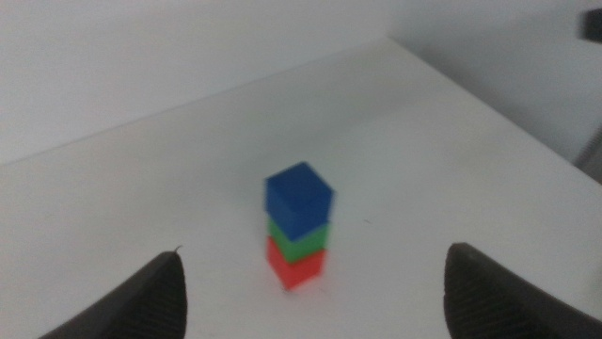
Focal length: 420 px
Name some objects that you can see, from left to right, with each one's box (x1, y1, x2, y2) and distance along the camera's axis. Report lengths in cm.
1. blue cube: [265, 162, 334, 241]; 39.9 cm
2. red cube: [267, 237, 325, 290]; 46.8 cm
3. green cube: [269, 218, 329, 264]; 43.8 cm

